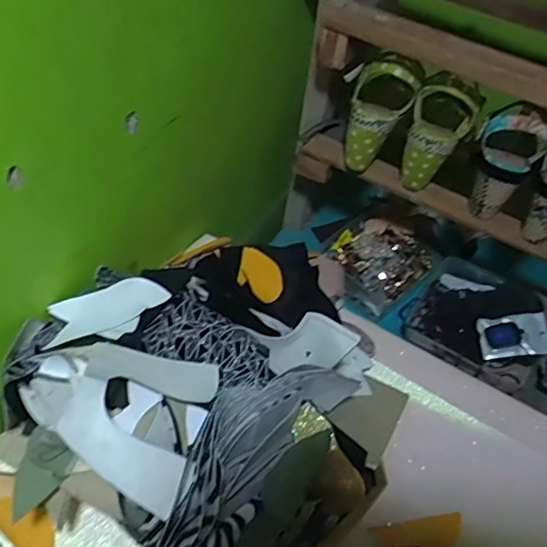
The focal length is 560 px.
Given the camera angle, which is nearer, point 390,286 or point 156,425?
point 156,425

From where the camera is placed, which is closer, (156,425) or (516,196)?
(156,425)

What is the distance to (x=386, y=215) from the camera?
1146mm

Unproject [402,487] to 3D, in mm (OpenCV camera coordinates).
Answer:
(146, 244, 637)

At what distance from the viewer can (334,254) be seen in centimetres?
95.5

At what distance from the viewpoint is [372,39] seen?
0.691 metres

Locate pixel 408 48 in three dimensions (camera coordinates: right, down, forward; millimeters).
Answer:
(155, -259, 682)

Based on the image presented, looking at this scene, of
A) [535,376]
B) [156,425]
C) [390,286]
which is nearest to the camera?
[156,425]

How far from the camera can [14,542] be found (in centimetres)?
55.6

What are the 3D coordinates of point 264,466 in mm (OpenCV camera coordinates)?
(-9, 191, 545)

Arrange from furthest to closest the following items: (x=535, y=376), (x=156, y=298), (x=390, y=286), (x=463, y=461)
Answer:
(x=390, y=286), (x=535, y=376), (x=463, y=461), (x=156, y=298)

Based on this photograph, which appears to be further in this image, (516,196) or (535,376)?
(535,376)

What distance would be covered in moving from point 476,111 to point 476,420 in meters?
0.382

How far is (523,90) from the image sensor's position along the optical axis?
0.644 m

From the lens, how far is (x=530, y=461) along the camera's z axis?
672mm

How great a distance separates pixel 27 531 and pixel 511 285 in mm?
786

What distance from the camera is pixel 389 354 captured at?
74.2 centimetres

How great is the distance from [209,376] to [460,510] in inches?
12.91

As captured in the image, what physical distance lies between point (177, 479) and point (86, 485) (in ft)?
0.312

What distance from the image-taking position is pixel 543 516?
63.4 cm

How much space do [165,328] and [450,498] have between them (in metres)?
0.375

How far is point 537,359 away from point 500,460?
0.715 feet

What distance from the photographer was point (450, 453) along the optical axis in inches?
26.06
